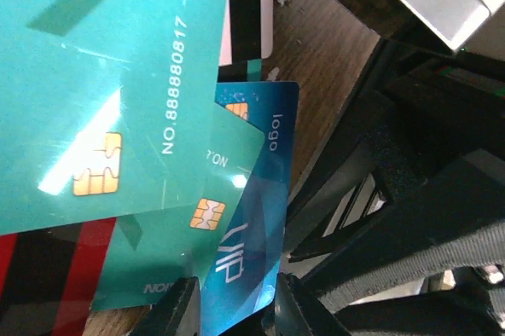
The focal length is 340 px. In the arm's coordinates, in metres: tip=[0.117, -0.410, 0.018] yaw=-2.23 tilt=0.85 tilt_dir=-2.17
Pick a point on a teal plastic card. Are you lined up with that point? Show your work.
Teal plastic card: pixel (159, 247)
Where the gripper would land if lowered straight down: (206, 277)
Error right in the picture ~ -0.015 m
Error up in the picture ~ 0.018 m
Picture right, in the arm's axes = (cos(yaw), sin(yaw)) = (cos(-2.23), sin(-2.23)) = (-0.612, -0.790)
Picture up, in the arm's axes = (-sin(yaw), cos(yaw)) = (0.790, -0.612)
Move = error right * picture right + error up * picture up = -0.015 * (-0.612, -0.790) + 0.018 * (0.790, -0.612) = (0.023, 0.001) m
Target = tip + move = (0.117, -0.410) + (0.023, 0.001) = (0.140, -0.409) m
Distance to move = sqrt(0.023**2 + 0.001**2) = 0.023 m
Lined up (within 0.02 m)? 0.023 >= 0.02, so no
